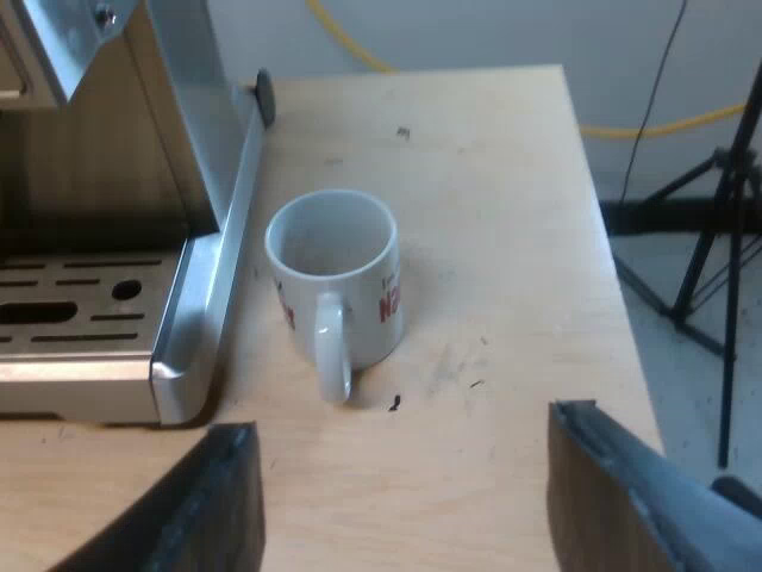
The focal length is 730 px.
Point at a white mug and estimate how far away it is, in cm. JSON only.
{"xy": [339, 277], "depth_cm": 42.5}
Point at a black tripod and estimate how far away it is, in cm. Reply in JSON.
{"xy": [703, 238], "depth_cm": 127.0}
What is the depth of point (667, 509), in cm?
8.6
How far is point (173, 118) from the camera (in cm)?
45.4
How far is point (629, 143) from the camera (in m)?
1.408
